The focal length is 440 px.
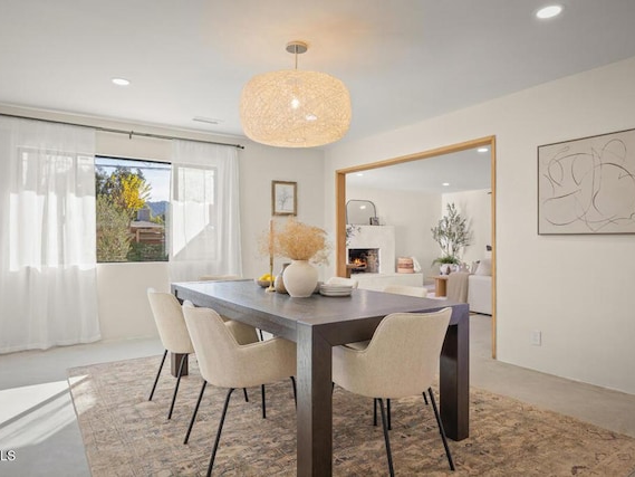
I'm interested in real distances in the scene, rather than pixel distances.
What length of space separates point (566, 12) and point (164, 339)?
10.4 ft

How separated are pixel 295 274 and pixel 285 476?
1.13 meters

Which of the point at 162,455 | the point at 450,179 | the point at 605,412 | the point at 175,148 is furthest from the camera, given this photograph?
the point at 450,179

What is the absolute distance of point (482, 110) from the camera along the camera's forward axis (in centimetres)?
421

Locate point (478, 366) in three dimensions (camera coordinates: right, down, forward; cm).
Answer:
(143, 114, 386)

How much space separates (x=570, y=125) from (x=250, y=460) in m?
3.41

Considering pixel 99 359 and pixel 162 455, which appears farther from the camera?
pixel 99 359

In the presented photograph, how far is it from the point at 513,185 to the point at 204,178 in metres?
3.49

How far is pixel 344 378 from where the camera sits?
2123mm

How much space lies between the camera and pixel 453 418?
2407 mm

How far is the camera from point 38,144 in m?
4.50

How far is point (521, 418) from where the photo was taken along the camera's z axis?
2691 millimetres

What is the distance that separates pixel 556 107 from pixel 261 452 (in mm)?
3443

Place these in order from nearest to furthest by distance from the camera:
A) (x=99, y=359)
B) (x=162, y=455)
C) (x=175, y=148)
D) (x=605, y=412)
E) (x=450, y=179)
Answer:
(x=162, y=455), (x=605, y=412), (x=99, y=359), (x=175, y=148), (x=450, y=179)

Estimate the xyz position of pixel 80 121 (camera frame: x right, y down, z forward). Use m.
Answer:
(-2.56, -1.27, 4.77)

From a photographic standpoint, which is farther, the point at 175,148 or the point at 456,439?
the point at 175,148

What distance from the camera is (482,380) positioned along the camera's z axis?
348cm

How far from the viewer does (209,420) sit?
106 inches

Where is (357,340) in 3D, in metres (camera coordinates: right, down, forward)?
(0.19, 0.47, 2.04)

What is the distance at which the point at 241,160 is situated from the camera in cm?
576

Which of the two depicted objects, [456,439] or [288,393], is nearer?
[456,439]

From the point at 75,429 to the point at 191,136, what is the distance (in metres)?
3.69

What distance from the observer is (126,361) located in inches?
159
